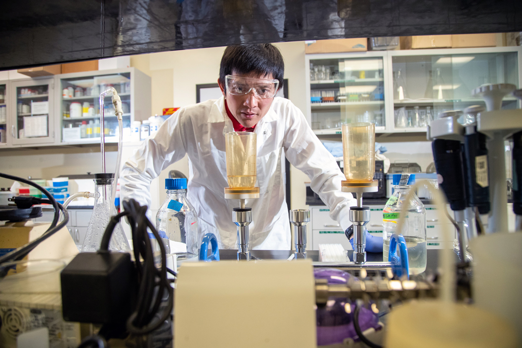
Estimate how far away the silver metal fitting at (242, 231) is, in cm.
66.4
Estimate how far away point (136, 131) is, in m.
3.213
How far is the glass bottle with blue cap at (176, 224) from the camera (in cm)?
89.3
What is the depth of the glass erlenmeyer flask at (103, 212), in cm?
69.7
